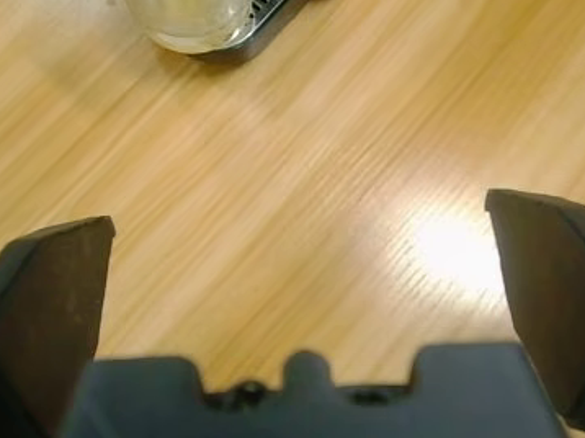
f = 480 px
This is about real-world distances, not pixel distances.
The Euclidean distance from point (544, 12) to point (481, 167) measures 11.3 centimetres.
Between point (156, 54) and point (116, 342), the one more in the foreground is point (116, 342).
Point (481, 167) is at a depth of 28.2 centimetres.
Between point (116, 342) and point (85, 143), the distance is 11.2 centimetres.
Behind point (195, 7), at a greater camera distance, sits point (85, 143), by 4.1 centimetres.
